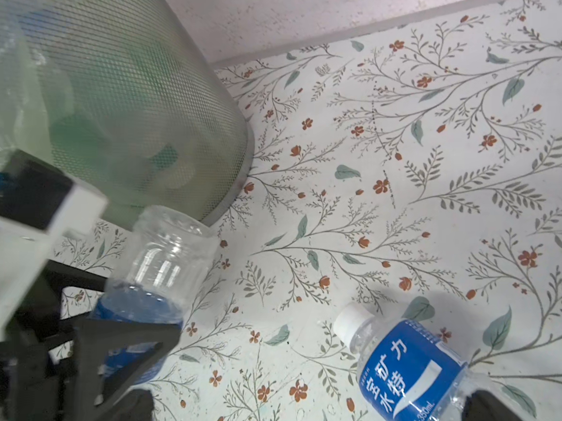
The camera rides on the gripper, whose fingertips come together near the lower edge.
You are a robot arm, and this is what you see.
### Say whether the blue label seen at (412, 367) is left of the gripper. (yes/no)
No

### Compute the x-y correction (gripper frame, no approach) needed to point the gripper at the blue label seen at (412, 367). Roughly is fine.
Right: 0.06 metres, then down: 0.08 metres

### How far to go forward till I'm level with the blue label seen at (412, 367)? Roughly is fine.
Approximately 0.08 metres

